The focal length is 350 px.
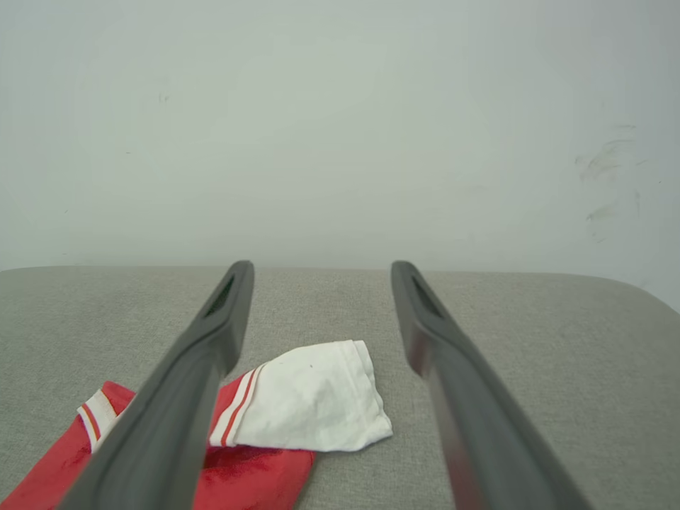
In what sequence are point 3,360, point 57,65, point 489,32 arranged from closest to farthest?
point 3,360, point 489,32, point 57,65

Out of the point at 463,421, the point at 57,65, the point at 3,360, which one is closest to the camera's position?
the point at 463,421

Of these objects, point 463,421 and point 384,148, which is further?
point 384,148

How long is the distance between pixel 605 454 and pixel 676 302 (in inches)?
24.32

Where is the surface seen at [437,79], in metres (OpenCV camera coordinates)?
(0.152, -0.275, 0.544)

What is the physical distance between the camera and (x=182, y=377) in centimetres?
6.9

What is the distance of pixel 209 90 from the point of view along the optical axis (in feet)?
1.91

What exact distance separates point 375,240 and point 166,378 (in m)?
0.62

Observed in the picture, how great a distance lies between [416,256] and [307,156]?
28.5 centimetres

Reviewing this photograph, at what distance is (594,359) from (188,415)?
0.40 meters

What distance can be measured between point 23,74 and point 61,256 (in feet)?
1.34

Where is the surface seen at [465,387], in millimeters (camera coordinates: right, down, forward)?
(25, 26, 70)

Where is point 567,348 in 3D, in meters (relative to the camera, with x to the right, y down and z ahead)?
(0.228, 0.094, 0.356)

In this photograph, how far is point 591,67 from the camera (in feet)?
1.70

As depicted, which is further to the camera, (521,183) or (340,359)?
(521,183)

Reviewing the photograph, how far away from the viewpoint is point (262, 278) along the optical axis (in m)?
0.50

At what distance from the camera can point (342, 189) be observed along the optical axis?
63.9cm

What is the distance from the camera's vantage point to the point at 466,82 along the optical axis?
0.54 m

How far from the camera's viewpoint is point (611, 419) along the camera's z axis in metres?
0.28

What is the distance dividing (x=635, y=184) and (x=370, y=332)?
1.777 feet

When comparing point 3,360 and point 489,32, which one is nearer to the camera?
point 3,360

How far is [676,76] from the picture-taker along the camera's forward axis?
0.51m

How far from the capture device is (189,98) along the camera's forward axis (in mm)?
590
